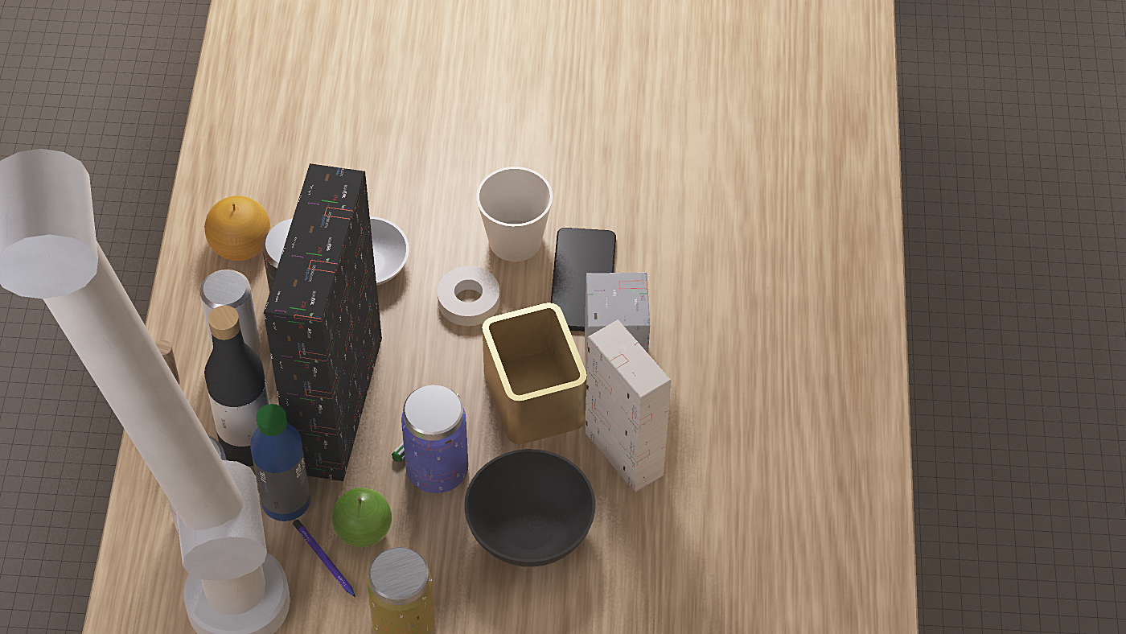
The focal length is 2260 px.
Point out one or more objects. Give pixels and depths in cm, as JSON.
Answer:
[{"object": "box", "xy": [626, 405], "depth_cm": 229.4}]

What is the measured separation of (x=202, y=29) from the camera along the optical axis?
3652mm

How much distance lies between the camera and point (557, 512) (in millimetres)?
2379

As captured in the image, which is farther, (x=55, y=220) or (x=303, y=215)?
(x=303, y=215)

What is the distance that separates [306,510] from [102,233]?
115.7 centimetres

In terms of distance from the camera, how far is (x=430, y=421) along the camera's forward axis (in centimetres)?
230.9

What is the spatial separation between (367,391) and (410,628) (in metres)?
0.319

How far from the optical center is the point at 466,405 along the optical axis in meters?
2.463

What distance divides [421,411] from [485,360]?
0.515 ft

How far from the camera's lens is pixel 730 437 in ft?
8.008

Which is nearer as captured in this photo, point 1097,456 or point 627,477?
point 627,477

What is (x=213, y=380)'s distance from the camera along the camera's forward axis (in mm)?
2300

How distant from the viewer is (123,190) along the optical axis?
345.7cm

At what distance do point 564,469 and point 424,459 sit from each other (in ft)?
0.488

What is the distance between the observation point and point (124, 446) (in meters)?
2.428

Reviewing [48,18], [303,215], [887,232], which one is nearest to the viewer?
[303,215]

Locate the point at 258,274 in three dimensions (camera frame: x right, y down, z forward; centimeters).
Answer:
(-34.5, -4.8, 256.4)

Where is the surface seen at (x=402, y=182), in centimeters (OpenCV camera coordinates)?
(-18.8, -15.7, 264.4)
